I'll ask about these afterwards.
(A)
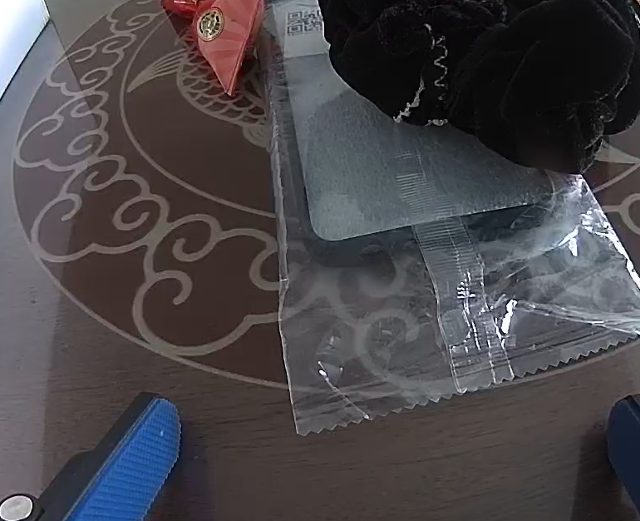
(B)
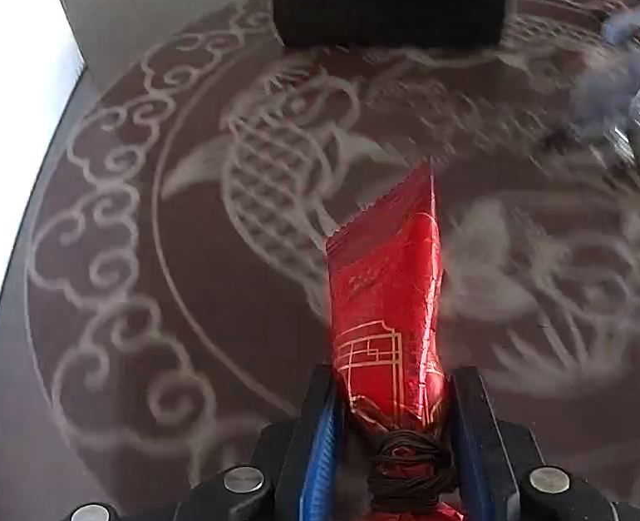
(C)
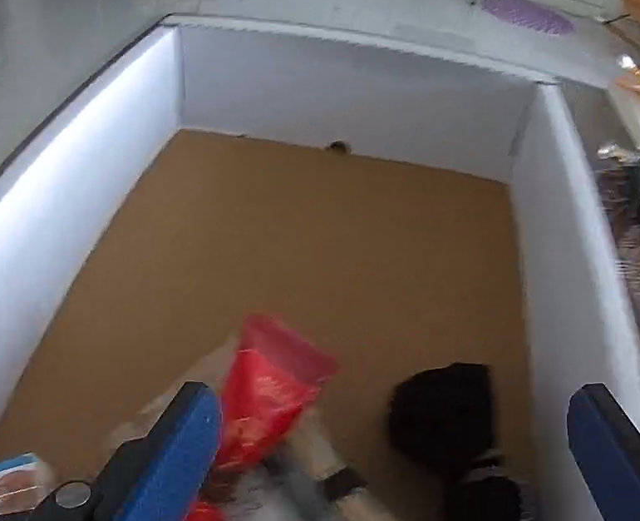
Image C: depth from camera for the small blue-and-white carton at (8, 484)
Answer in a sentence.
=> The small blue-and-white carton at (8, 484) lies at roughly 0.199 m from the camera.
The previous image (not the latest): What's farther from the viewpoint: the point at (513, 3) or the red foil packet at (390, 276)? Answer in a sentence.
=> In terms of distance to the camera, between the point at (513, 3) and the red foil packet at (390, 276) the larger belongs to the point at (513, 3).
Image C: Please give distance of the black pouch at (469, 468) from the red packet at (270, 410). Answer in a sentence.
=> From the black pouch at (469, 468) to the red packet at (270, 410) it is 0.107 m.
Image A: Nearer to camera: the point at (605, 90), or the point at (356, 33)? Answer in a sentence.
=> Comparing the point at (605, 90) and the point at (356, 33), the smaller distance from the camera belongs to the point at (605, 90).
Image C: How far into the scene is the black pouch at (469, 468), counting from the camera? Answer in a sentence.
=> The camera sees the black pouch at (469, 468) at a depth of 0.237 m.
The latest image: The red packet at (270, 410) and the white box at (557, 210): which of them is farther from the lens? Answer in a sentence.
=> Of the red packet at (270, 410) and the white box at (557, 210), the more distant from the viewpoint is the white box.
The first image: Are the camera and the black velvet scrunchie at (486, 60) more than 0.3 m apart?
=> no
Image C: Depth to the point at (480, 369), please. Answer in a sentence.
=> By my estimate, the point at (480, 369) is 0.274 m from the camera.
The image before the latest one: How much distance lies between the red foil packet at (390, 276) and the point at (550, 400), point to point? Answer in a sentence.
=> The estimated distance from the point at (550, 400) to the red foil packet at (390, 276) is 0.059 m.
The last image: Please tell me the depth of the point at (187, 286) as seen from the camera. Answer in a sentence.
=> The point at (187, 286) appears at a camera distance of 0.324 m.
